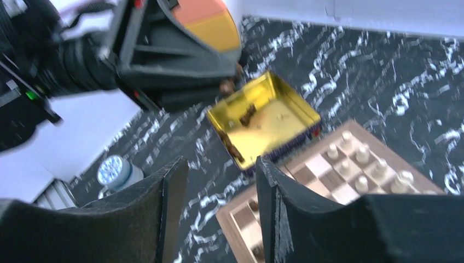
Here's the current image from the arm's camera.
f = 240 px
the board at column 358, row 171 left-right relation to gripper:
right
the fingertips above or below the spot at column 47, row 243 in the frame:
above
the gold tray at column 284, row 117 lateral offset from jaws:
right 12 cm
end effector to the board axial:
10 cm
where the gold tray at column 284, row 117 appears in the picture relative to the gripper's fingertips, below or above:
above
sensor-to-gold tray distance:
48 cm
